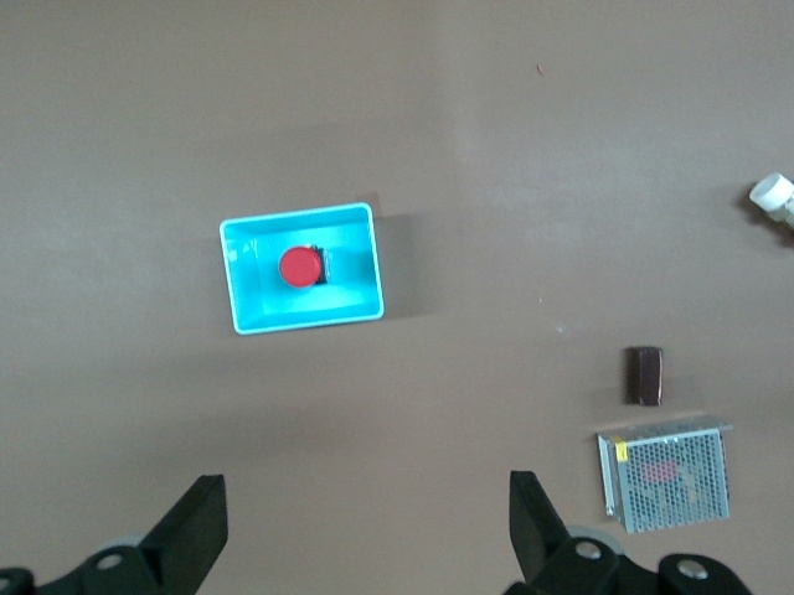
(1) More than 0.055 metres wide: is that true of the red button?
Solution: No
